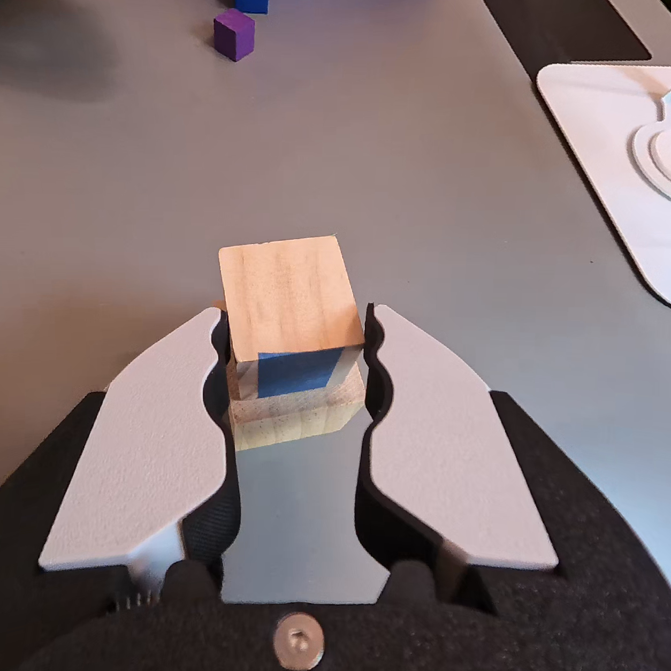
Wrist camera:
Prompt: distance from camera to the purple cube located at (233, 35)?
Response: about 28.6 cm

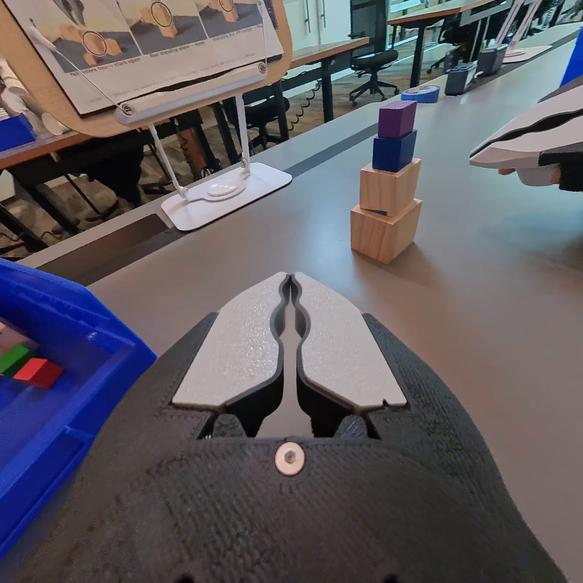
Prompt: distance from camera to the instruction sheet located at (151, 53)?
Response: about 29.3 cm

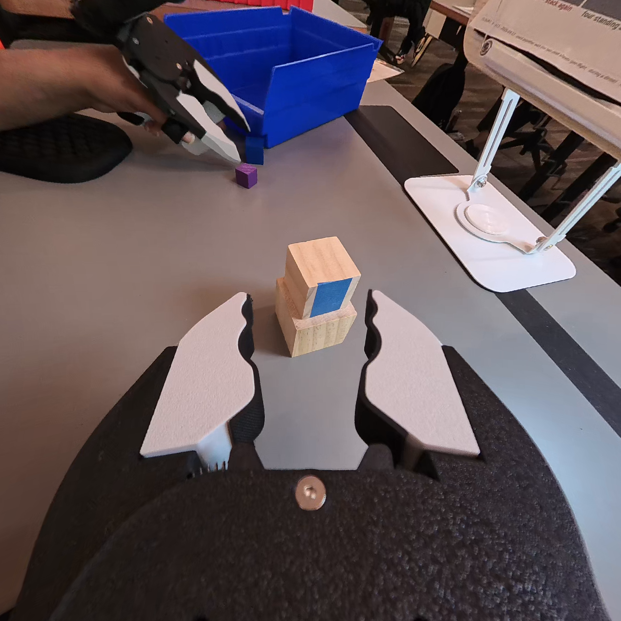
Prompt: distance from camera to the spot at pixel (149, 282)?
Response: about 25.1 cm

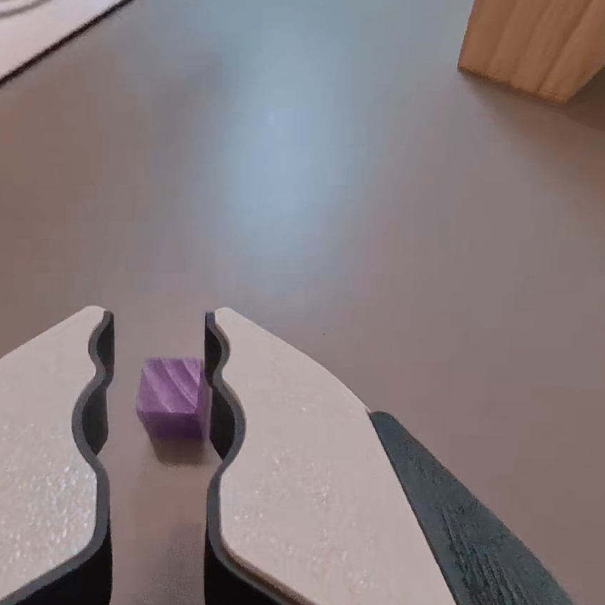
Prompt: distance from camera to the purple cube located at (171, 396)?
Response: about 17.6 cm

